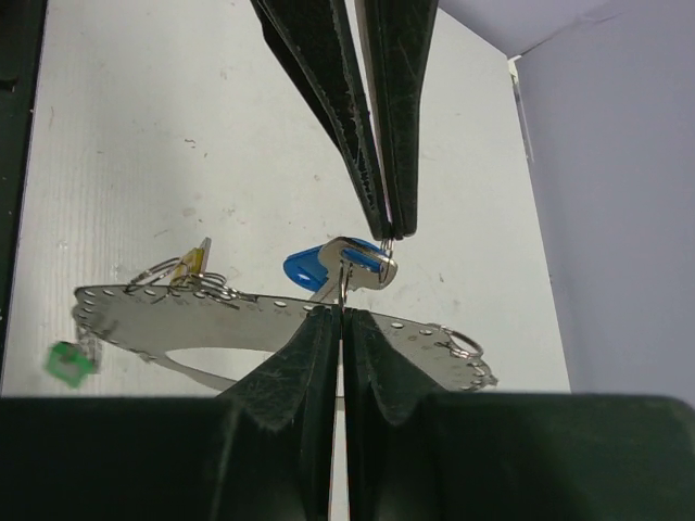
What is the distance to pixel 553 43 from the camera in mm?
839

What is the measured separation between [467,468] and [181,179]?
37.4 centimetres

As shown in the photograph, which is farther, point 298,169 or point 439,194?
point 439,194

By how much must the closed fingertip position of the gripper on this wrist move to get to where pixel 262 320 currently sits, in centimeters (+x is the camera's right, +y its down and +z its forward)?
(-2.6, 0.2, 0.7)

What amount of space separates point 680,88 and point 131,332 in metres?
0.801

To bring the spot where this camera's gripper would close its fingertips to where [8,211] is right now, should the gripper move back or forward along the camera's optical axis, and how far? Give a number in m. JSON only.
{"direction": "forward", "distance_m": 0.137}

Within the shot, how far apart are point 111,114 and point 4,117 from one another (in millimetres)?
67

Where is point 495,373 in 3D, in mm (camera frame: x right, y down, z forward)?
(184, 141, 584)

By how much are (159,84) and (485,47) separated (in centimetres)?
62.9

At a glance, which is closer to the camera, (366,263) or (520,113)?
(366,263)

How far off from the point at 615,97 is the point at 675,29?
0.376ft

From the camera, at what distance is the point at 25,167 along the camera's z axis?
0.985 feet

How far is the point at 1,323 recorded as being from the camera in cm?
27.1

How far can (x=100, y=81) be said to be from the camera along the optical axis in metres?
0.347

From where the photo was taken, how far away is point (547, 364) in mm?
676

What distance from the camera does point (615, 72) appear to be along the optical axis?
29.42 inches

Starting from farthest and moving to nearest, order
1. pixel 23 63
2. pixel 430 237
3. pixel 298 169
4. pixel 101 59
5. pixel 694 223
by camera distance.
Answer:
pixel 694 223
pixel 430 237
pixel 298 169
pixel 101 59
pixel 23 63

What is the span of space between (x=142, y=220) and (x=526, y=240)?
0.577 metres

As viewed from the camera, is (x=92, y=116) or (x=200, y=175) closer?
(x=92, y=116)

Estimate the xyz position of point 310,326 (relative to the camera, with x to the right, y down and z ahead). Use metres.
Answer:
(-0.010, 0.017, 0.122)

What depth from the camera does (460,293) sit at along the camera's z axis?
1.902ft

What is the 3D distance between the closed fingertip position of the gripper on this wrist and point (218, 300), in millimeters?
39

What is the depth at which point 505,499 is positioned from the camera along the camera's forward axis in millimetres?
30

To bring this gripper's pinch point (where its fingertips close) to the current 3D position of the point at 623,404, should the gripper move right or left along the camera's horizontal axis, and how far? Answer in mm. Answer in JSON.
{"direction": "right", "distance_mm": 22}

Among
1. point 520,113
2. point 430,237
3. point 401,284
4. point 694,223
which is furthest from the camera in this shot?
point 520,113

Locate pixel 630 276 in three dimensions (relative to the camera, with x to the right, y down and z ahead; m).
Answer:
(0.424, 0.024, 0.699)

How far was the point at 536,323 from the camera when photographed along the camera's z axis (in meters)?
0.687
